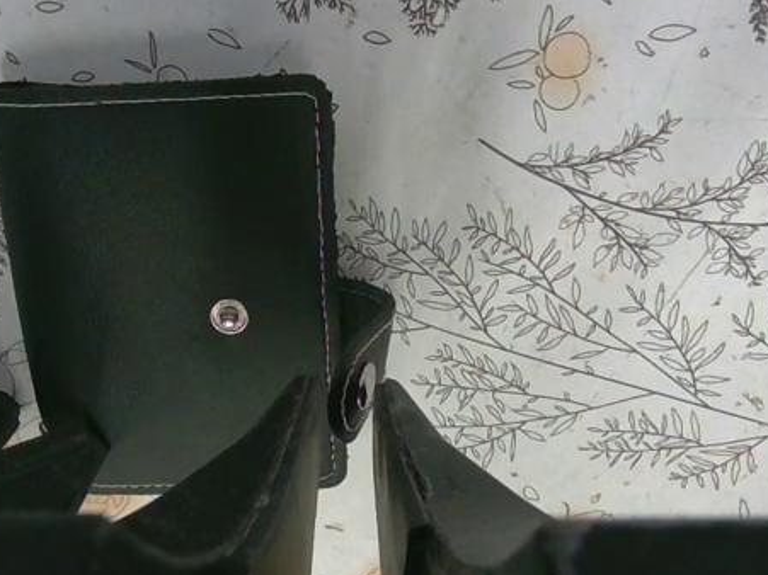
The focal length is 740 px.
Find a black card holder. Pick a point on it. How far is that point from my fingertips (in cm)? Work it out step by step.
Where the fingertips would meet: pixel (345, 396), depth ≈ 14.9 cm
Black card holder: pixel (164, 177), depth ≈ 15.5 cm
Forward = object depth - fingertip depth = 15.5 - 14.9 = 0.6 cm
Right of the fingertips ≈ -3.8 cm
Down from the fingertips ≈ -4.5 cm
Straight-line distance = √(forward² + right² + down²) = √(0.6² + (-3.8)² + (-4.5)²) = 5.9 cm
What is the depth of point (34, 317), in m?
0.17
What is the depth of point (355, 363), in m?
0.17
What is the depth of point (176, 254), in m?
0.16
